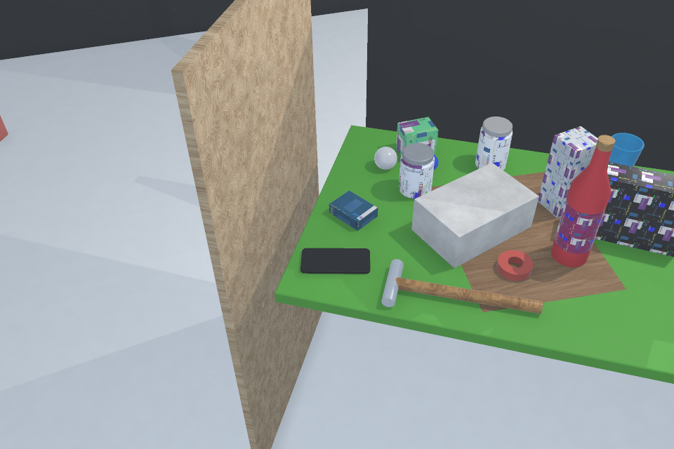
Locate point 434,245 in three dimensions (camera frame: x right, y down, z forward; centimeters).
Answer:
(21.2, 4.6, 140.1)

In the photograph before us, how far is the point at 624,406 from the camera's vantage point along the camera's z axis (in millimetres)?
2039

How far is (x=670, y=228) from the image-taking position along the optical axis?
1.342 metres

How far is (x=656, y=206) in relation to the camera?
4.337 ft

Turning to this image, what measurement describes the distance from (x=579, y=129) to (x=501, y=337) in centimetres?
50.6

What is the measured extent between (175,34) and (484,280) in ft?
10.383

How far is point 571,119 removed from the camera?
5.998 ft

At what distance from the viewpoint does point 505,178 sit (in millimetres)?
1443

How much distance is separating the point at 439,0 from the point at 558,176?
598mm

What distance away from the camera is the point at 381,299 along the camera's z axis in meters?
1.310

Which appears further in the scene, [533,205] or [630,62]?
[630,62]

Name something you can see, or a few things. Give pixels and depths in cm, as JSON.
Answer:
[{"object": "ball", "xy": [385, 158], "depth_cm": 158.2}]

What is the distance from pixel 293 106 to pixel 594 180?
0.723 m

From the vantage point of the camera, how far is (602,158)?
1202 mm

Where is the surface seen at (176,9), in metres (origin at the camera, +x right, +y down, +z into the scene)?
(-0.951, -1.276, 3.841)

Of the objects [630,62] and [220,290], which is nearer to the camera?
[220,290]

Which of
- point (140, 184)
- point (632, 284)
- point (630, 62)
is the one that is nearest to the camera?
point (632, 284)

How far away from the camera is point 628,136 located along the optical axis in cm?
153.8
